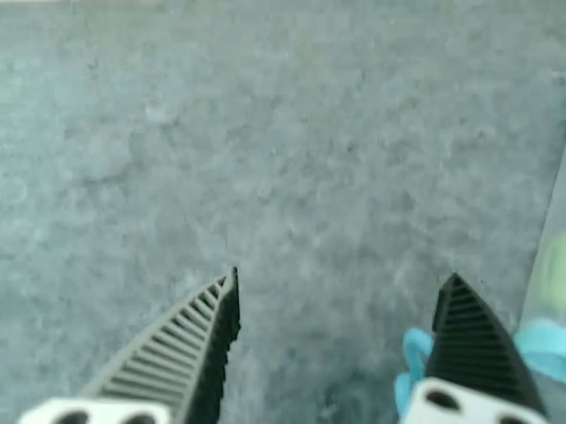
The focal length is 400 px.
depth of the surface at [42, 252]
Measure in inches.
Looks like 8.7 in.

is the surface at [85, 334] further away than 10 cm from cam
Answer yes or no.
Yes.

